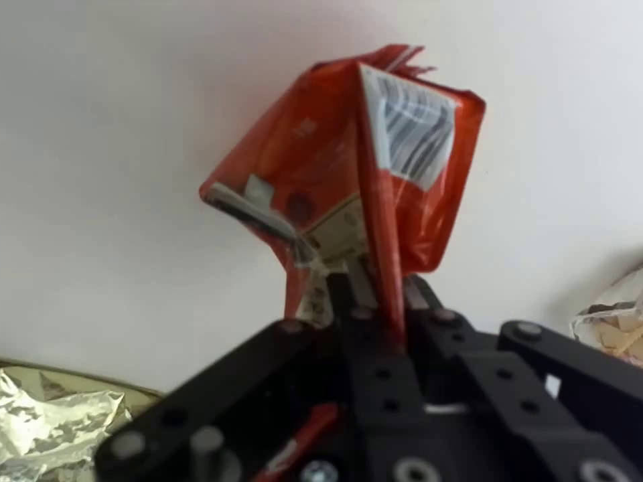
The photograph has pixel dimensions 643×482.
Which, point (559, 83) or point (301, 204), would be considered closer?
point (301, 204)

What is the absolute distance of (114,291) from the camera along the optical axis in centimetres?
29.8

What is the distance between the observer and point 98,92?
19.6 cm

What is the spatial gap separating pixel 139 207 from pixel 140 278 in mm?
60

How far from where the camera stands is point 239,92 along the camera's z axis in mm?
206

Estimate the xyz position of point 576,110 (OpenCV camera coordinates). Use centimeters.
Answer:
(11.8, -6.1, 24.1)

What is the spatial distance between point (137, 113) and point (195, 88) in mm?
28

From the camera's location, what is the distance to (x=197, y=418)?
89 millimetres

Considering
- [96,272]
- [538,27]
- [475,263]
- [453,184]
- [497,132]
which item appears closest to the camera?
[453,184]

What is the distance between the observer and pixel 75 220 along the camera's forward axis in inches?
9.79

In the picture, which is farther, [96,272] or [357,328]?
[96,272]

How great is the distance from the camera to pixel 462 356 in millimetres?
108

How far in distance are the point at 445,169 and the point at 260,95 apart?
0.319 ft

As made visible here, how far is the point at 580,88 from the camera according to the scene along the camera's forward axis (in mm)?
232

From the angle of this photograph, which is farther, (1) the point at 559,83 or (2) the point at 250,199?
(1) the point at 559,83

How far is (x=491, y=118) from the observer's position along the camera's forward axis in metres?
0.237

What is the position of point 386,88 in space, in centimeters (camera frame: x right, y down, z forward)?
(1.7, -4.0, 13.2)

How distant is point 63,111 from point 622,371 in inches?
8.37

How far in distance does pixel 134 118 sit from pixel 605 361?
0.622 ft

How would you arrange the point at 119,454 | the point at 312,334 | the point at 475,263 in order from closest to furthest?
the point at 119,454, the point at 312,334, the point at 475,263

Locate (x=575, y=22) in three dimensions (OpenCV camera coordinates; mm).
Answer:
(102, -88, 208)

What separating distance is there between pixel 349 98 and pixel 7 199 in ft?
0.619

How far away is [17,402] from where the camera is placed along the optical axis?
0.330m
